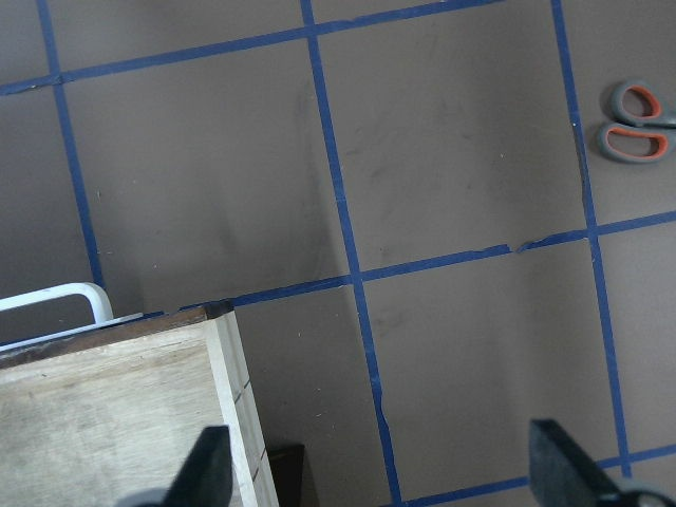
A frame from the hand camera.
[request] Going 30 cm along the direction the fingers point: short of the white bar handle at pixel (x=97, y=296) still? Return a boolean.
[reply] False
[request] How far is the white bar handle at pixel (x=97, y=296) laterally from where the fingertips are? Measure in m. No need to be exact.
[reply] Around 0.18 m left.
